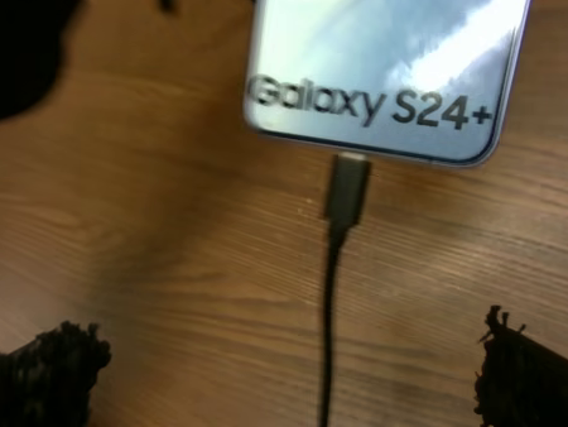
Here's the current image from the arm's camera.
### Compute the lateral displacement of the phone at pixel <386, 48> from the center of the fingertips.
That's 2.5 centimeters right.

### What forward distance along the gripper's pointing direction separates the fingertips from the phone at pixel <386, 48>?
Still 4.6 centimeters.

